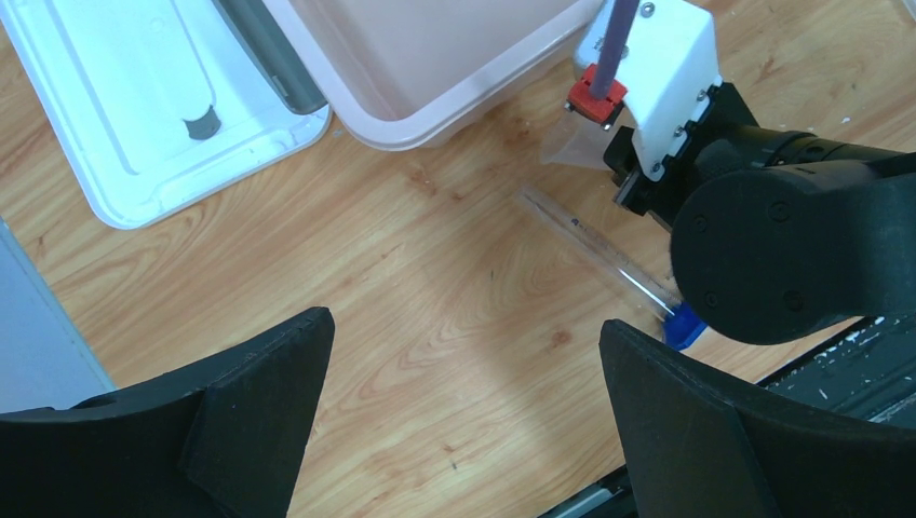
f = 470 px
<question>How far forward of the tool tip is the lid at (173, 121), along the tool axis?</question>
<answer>Around 25 centimeters</answer>
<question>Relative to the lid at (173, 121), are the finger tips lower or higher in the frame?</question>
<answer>Lower</answer>
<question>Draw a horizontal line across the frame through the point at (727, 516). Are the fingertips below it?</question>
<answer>No</answer>
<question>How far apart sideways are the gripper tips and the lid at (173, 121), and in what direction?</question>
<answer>Left 25 centimeters</answer>
